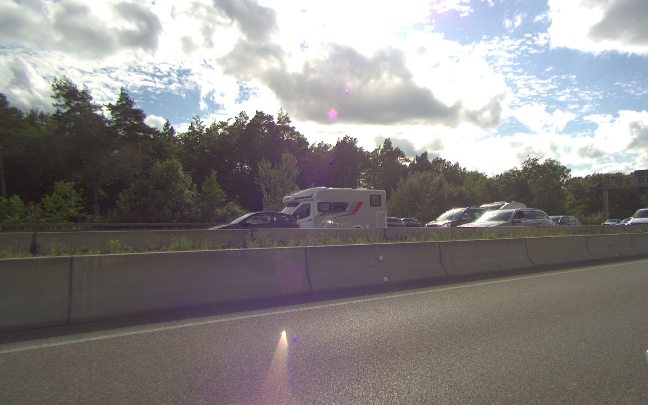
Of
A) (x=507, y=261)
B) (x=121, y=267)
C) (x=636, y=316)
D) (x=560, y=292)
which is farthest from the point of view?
(x=507, y=261)

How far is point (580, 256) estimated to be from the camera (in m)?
11.3

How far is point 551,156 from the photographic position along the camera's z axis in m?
69.1

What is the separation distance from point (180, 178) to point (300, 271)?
29494 millimetres

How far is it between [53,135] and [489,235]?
1927 inches

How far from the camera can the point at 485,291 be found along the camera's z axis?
264 inches

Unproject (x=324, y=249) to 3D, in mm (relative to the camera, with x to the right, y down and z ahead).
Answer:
(4, 842, 6649)

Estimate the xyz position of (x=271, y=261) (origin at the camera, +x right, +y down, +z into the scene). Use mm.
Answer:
(-902, 975, 6044)

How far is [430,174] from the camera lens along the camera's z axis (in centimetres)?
4787

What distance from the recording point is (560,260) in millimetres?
10755

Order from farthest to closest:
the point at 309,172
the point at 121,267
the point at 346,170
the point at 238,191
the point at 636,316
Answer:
the point at 346,170, the point at 309,172, the point at 238,191, the point at 636,316, the point at 121,267

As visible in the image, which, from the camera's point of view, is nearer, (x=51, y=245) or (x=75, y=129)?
(x=51, y=245)

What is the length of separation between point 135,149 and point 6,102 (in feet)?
47.2

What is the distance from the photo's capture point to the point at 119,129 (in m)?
44.7

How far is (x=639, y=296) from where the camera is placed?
256 inches

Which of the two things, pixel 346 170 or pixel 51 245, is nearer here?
pixel 51 245

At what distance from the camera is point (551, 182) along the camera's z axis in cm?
6848

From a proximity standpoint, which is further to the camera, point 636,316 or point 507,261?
point 507,261

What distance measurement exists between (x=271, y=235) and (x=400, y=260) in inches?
109

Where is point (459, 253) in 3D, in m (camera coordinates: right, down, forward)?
(3.25, 1.17, 8.63)

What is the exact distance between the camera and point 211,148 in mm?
50751

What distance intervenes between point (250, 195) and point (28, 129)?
33085 mm

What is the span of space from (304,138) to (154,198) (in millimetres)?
36397
